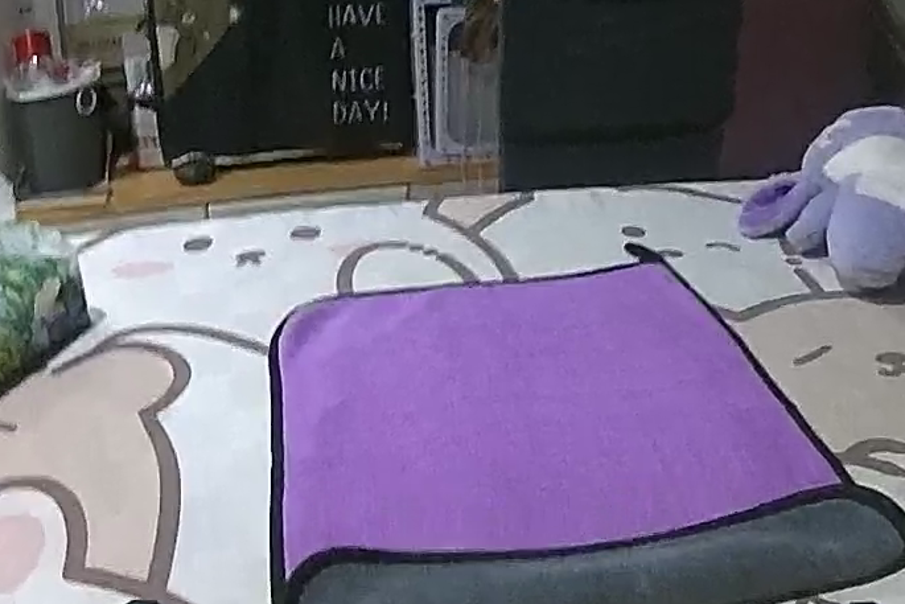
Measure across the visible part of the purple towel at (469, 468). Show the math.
Actual size ≈ 30.0 cm
Edges: (275, 491), (807, 429)
Size in pixels = √((807 − 275)² + (491 − 429)²) = 536 px
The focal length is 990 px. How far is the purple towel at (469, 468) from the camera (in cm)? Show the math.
Depth = focal length × actual size / size in pixels = 990 × 30.0 / 536 = 55.4 cm
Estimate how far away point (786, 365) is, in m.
0.62
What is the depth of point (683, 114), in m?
1.52
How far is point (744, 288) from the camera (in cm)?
71.4
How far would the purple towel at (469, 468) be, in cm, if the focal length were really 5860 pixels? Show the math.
Depth = focal length × actual size / size in pixels = 5860 × 30.0 / 536 = 328.0 cm
